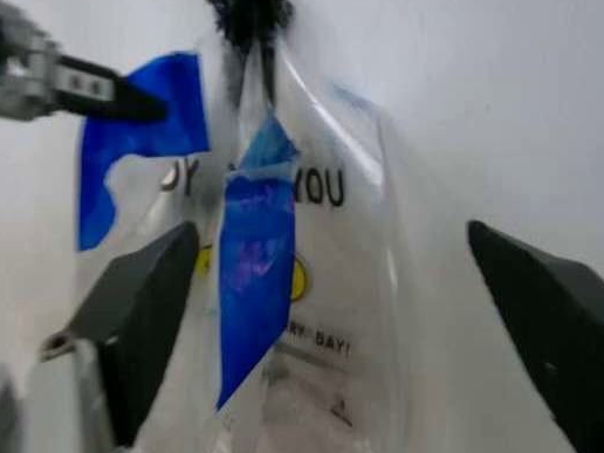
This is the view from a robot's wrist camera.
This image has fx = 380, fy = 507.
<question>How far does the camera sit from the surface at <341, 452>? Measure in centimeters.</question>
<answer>46.0 cm</answer>
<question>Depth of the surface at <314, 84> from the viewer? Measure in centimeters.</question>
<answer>40.6 cm</answer>
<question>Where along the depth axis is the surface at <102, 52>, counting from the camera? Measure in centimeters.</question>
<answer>51.4 cm</answer>
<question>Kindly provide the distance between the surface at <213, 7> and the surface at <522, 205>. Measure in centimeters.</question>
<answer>38.4 cm</answer>
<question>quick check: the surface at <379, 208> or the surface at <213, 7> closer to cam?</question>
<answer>the surface at <379, 208></answer>
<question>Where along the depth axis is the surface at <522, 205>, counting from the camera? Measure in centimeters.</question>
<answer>39.9 cm</answer>
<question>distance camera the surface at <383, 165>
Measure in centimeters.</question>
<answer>36.3 cm</answer>
